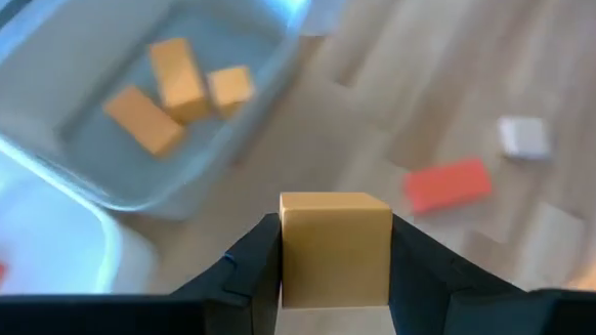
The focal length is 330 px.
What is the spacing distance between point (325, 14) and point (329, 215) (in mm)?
272

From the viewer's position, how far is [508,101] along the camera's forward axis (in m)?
0.28

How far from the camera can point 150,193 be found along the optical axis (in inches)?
10.01

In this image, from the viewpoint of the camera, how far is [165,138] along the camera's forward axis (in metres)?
0.25

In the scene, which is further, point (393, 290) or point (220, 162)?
point (220, 162)

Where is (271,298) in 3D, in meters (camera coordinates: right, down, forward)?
(-0.007, 0.033, 0.083)

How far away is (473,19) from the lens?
12.40 inches

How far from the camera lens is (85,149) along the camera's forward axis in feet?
0.86

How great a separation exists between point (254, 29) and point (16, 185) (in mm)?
223

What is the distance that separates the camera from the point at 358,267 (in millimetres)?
88

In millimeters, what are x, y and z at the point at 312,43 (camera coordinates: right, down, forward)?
(14, -113, 304)

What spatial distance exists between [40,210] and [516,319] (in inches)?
11.81

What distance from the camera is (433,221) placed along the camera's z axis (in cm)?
24.9

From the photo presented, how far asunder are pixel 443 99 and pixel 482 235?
0.383 feet

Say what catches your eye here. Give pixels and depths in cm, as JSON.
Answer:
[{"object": "tan wooden cube", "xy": [336, 242], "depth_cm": 8.7}]

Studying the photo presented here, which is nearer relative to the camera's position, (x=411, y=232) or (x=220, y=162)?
(x=411, y=232)

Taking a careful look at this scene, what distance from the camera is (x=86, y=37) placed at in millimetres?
243

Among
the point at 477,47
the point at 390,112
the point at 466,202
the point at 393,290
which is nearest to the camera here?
the point at 393,290
